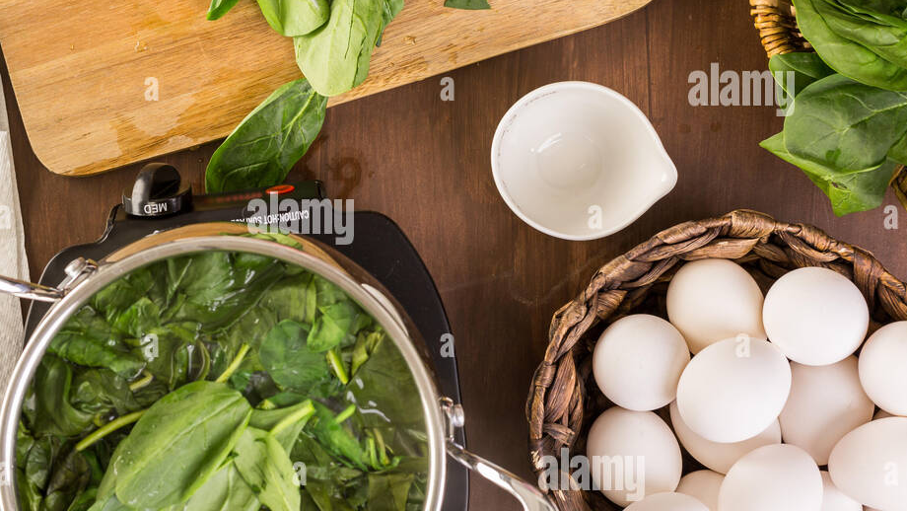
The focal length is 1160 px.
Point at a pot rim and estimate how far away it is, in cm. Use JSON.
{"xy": [242, 245], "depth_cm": 50.0}
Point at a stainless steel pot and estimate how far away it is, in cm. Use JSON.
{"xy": [222, 238], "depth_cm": 50.1}
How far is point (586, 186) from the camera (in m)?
0.641
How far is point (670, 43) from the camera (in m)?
0.652
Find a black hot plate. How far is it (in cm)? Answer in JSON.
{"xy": [360, 249], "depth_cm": 58.5}
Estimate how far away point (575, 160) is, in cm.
64.1
